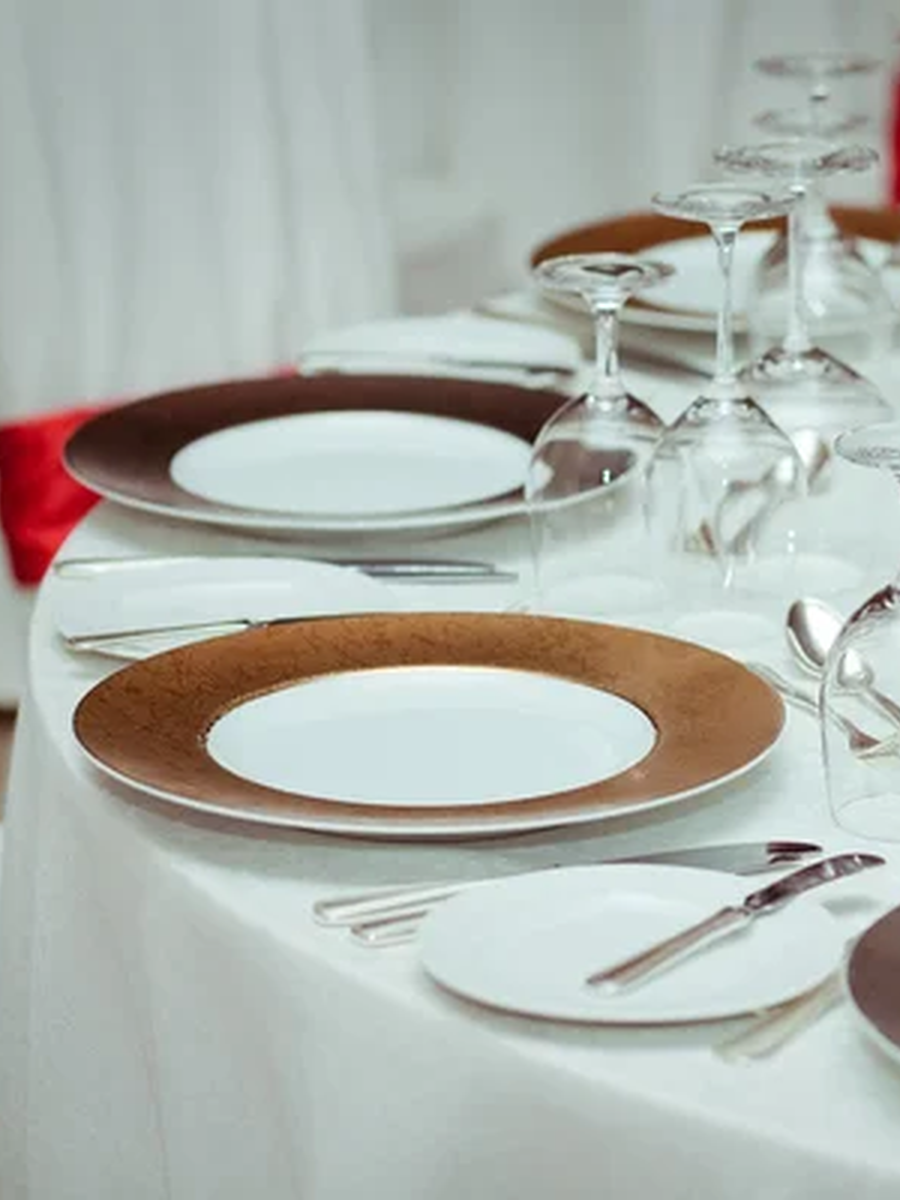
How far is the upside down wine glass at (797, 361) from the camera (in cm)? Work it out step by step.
Edge pixels: (810, 139), (825, 443)
Physical size ≈ 16.6 cm
Size in pixels = √((825 − 810)² + (443 − 139)²) = 304 px
Focal length ≈ 3950 px
Distance from the camera = focal length × physical size / size in pixels = 3950 × 16.6 / 304 = 215.7 cm
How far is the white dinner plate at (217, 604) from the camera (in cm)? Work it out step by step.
Edge pixels: (45, 615), (400, 593)
Physical size ≈ 18.0 cm
Size in pixels = √((400 − 45)² + (615 − 593)²) = 356 px
Distance from the camera = focal length × physical size / size in pixels = 3950 × 18.0 / 356 = 199.7 cm
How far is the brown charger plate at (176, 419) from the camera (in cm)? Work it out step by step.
Edge pixels: (65, 444), (531, 444)
Physical size ≈ 27.4 cm
Size in pixels = 531 − 65 = 466 px
Distance from the camera = focal length × physical size / size in pixels = 3950 × 27.4 / 466 = 232.3 cm
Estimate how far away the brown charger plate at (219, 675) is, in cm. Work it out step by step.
Edge pixels: (71, 724), (786, 724)
Physical size ≈ 32.8 cm
Size in pixels = 786 − 71 = 715 px
Distance from the camera = focal length × physical size / size in pixels = 3950 × 32.8 / 715 = 181.2 cm
